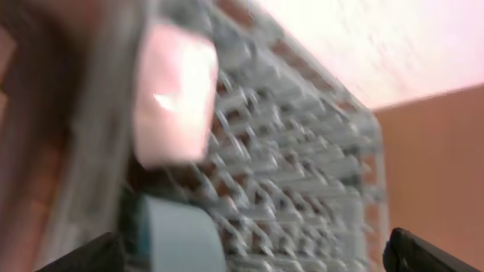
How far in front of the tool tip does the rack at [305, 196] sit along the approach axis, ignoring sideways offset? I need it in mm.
323 mm forward.
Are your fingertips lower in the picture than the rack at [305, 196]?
Yes.
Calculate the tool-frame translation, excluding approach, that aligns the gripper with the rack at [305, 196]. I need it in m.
Move the gripper 0.089 m to the right and 0.191 m down.
